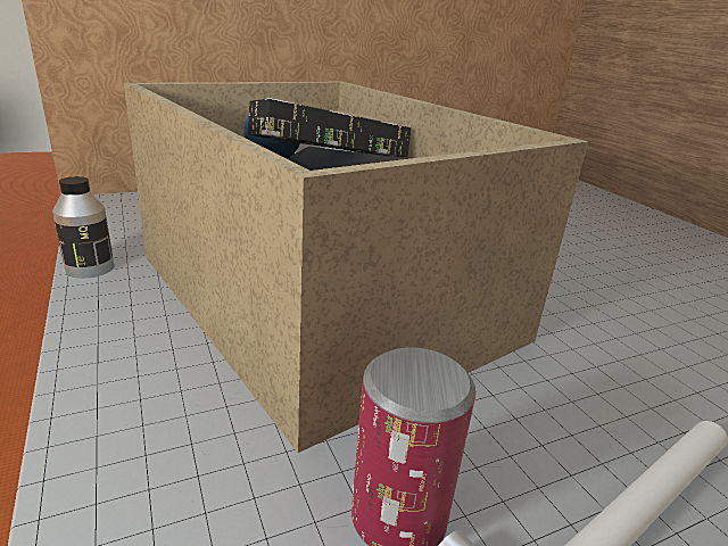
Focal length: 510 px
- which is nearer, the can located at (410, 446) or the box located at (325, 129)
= can
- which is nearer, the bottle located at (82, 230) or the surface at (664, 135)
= bottle located at (82, 230)
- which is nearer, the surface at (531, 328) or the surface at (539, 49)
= surface at (531, 328)
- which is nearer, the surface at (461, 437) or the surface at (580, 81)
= surface at (461, 437)
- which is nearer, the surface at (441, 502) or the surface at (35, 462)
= surface at (441, 502)
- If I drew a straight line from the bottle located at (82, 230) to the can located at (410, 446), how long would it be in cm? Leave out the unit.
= 49
